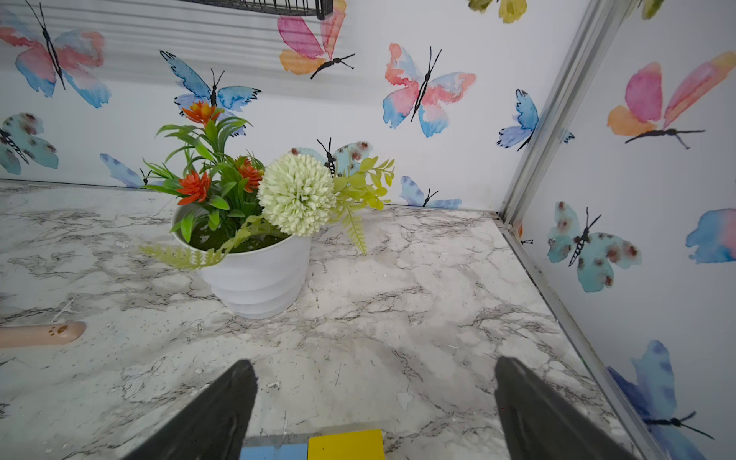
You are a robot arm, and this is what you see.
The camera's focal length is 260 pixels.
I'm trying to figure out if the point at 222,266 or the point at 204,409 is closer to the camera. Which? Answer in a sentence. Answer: The point at 204,409 sits closer.
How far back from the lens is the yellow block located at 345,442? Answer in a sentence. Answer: Its depth is about 208 mm.
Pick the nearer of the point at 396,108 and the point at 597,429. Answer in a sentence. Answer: That would be the point at 597,429.
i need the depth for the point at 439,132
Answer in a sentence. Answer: It's about 463 mm away.
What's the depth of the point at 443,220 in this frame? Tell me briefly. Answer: Roughly 480 mm.
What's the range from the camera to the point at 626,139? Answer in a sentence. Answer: I'd say 359 mm.
